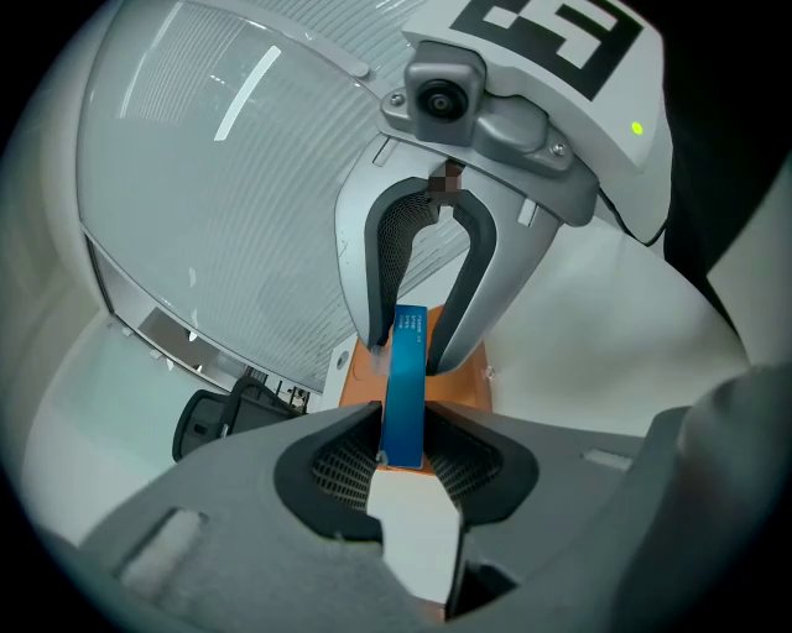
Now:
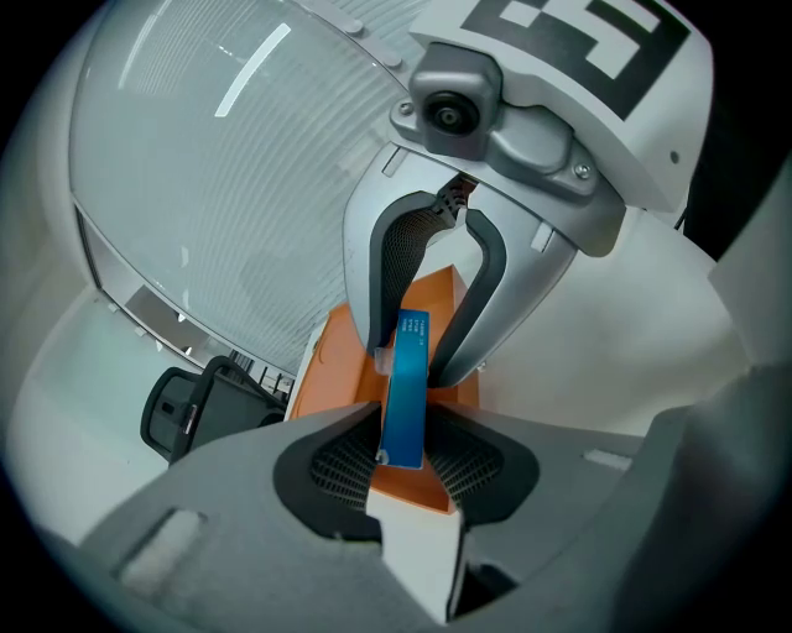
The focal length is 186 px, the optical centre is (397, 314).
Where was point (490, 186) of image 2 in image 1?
moved
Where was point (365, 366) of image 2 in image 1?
hidden
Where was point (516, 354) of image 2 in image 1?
[517, 364]
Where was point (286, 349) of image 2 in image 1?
[307, 365]
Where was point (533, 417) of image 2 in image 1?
[532, 411]
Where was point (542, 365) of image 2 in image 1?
[537, 372]
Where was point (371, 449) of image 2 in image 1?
on the gripper
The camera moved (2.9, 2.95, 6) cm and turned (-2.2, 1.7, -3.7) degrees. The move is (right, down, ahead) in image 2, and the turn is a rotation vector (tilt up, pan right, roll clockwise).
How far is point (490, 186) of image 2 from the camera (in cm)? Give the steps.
Same point in image 1: it moved, so can't triangulate
Estimated depth ≈ 8.1 cm
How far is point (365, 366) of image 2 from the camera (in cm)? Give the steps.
Same point in image 1: hidden, so can't triangulate
Estimated depth ≈ 22.1 cm
